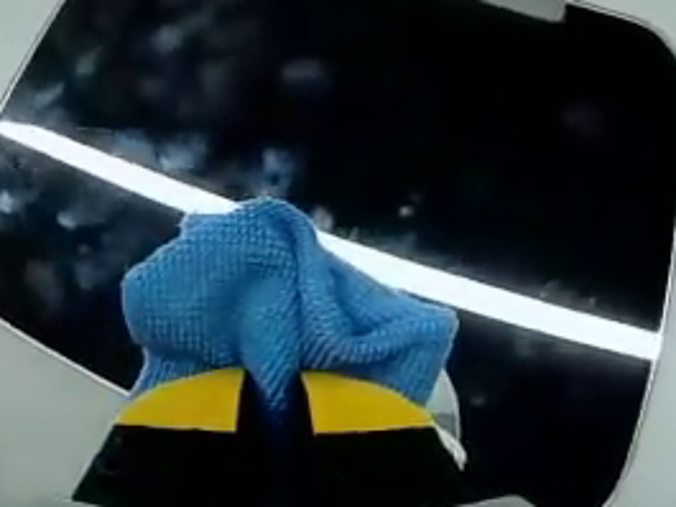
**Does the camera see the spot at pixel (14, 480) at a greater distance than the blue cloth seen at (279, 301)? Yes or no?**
Yes.

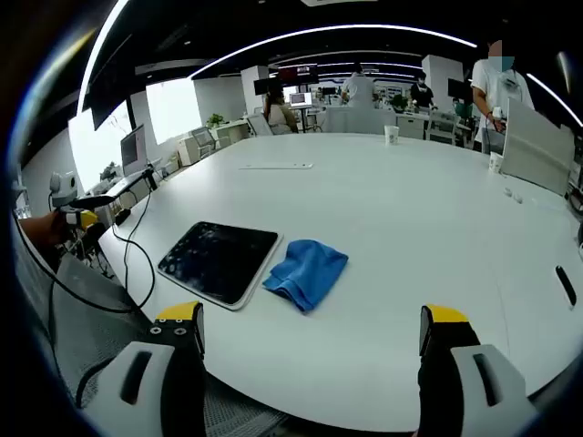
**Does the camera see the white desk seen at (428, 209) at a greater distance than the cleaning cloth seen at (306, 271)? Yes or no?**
Yes.

